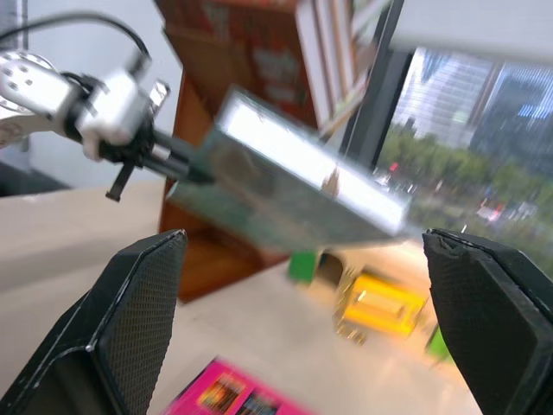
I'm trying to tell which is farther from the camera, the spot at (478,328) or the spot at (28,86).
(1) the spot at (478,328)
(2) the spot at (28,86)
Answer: 2
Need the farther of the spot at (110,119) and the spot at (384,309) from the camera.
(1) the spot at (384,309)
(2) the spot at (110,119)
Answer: 1
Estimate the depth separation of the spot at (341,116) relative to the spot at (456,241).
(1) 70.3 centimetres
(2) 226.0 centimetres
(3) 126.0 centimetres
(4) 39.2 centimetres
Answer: 4
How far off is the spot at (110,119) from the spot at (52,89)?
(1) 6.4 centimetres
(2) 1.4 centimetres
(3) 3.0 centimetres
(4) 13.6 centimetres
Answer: 1
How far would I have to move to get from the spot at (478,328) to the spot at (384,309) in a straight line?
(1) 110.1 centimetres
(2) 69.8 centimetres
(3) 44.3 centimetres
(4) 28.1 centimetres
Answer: 3
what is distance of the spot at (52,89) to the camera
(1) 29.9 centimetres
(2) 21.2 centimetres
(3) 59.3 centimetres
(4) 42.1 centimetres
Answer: 1
